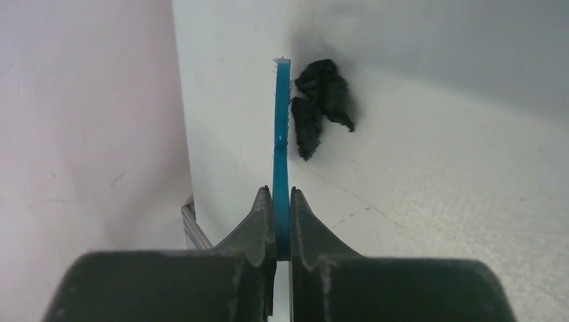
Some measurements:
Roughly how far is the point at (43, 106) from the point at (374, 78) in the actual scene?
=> approximately 0.48 m
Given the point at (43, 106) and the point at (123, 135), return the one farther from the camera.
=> the point at (123, 135)
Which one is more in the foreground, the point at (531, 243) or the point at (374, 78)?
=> the point at (531, 243)
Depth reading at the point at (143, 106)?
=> approximately 0.51 m
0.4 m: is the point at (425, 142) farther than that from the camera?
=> no
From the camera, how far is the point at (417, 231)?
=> approximately 0.18 m
